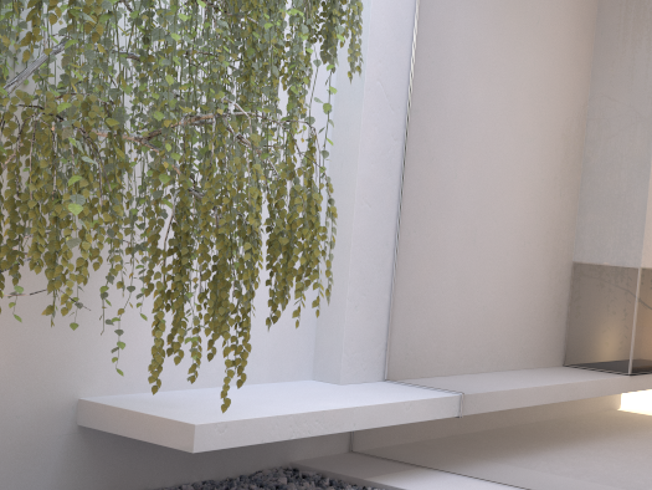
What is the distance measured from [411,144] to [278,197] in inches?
91.1

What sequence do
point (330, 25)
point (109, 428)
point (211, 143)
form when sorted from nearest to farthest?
point (211, 143)
point (330, 25)
point (109, 428)

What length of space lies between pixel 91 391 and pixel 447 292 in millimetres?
1571

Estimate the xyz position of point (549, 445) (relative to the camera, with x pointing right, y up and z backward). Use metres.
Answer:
(0.97, -0.89, -4.57)

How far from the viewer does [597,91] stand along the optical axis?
4.50m

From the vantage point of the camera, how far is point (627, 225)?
434 centimetres

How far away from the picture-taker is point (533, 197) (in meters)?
4.71

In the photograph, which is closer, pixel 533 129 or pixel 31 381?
pixel 31 381

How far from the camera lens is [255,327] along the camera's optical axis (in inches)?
197

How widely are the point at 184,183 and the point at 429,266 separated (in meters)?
2.32

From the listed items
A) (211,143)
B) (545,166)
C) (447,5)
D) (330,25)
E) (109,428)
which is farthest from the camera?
(447,5)

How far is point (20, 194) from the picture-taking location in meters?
2.83

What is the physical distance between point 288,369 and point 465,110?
1461mm

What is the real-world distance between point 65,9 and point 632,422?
2641 millimetres

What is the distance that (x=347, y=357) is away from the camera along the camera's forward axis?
5128 mm

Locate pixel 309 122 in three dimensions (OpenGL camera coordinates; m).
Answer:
(-0.05, 0.36, -3.33)

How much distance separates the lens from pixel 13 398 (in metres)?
4.28

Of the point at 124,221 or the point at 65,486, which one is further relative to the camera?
the point at 65,486

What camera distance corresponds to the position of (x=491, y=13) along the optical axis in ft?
16.2

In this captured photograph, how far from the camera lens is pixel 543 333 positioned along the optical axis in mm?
4631

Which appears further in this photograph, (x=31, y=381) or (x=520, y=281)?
(x=520, y=281)

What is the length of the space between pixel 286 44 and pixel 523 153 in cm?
155

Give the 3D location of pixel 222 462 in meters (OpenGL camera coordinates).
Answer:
(-0.43, -0.96, -4.92)
